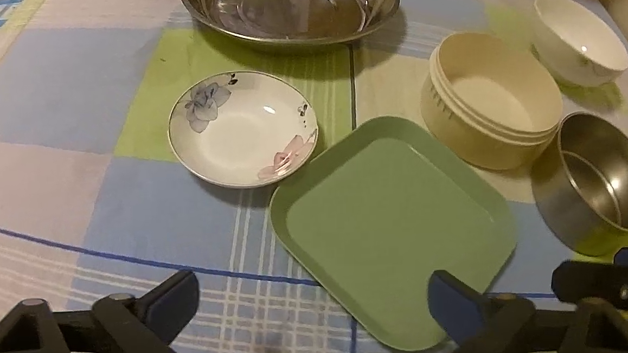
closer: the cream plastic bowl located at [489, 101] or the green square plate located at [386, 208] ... the green square plate
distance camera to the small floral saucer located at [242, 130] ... 28.9 cm
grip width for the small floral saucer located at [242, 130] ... 10.2 cm
